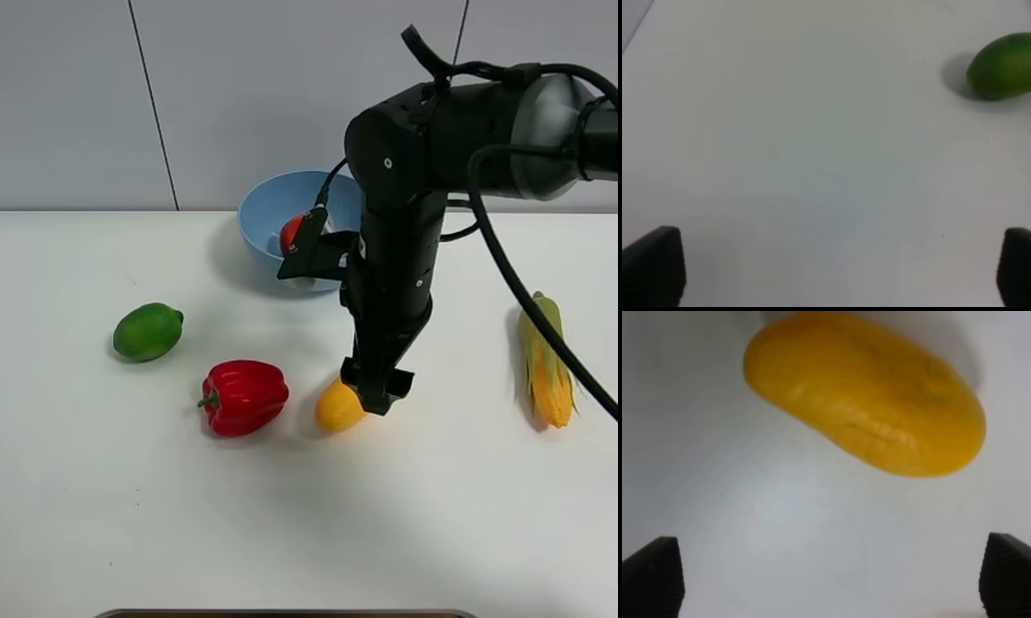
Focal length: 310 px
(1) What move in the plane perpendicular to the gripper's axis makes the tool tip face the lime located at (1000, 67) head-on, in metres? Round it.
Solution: right 0.16, up 0.03
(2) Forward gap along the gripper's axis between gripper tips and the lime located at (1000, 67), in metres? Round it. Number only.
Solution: 0.22
